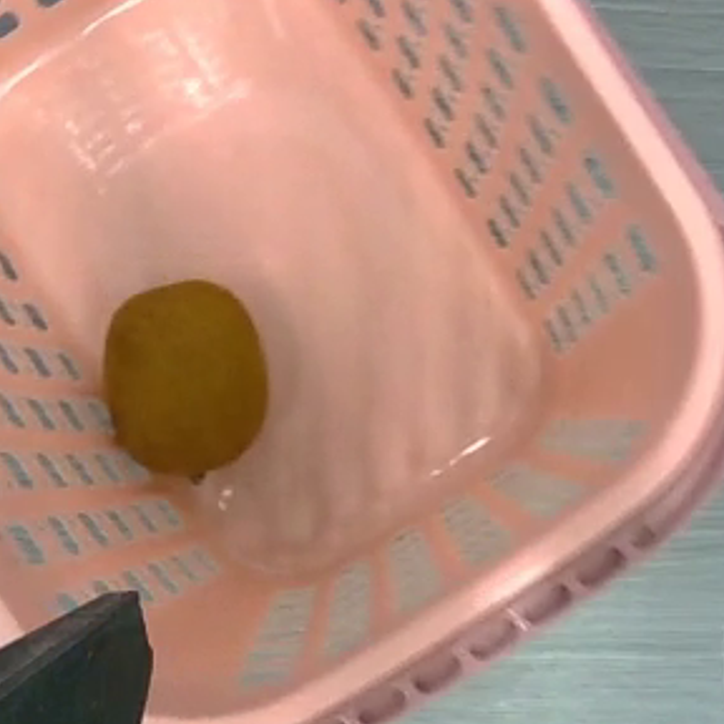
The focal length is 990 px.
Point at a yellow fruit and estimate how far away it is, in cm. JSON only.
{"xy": [184, 355], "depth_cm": 33.8}
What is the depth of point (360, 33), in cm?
37.1
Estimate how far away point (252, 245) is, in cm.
38.8
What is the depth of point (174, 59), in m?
0.385
